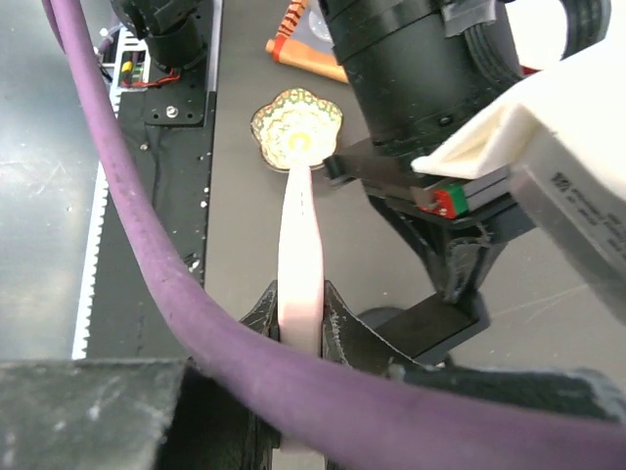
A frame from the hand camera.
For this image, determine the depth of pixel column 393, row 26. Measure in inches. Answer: Approximately 4.4 inches.
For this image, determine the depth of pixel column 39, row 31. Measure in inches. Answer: Approximately 19.1 inches.
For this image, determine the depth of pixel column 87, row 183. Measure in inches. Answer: Approximately 16.9 inches.
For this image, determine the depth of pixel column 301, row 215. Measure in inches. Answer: Approximately 4.8 inches.
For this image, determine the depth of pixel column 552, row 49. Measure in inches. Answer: Approximately 17.4 inches.
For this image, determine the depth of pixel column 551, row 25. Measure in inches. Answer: Approximately 18.0 inches.
